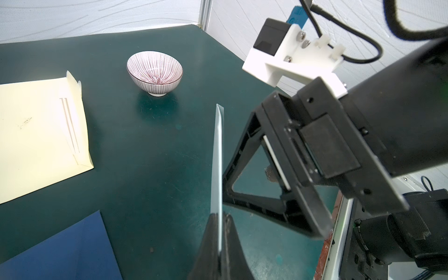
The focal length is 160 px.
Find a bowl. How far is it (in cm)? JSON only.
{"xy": [154, 69], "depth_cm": 37.6}
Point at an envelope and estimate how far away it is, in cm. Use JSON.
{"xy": [75, 255], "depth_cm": 18.5}
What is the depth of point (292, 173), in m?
0.085
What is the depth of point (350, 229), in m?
0.296
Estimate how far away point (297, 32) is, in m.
0.126
